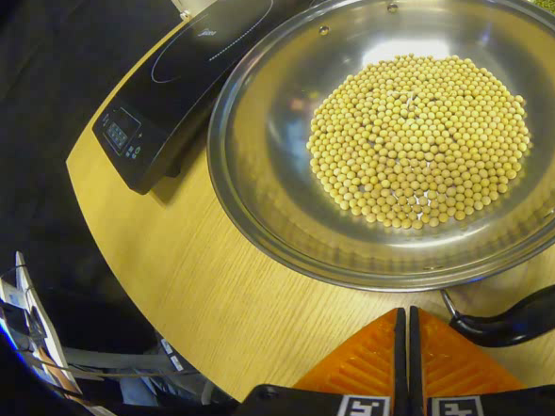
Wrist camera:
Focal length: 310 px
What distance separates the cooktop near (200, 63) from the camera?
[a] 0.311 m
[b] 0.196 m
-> a
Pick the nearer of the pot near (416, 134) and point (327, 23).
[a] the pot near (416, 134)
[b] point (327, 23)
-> a
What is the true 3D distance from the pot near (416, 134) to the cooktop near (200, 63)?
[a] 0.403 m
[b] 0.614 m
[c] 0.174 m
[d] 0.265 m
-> d
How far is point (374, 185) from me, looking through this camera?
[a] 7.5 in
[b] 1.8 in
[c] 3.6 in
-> a
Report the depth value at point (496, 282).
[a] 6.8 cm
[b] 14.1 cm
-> b
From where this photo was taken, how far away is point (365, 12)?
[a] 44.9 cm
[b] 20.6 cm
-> b
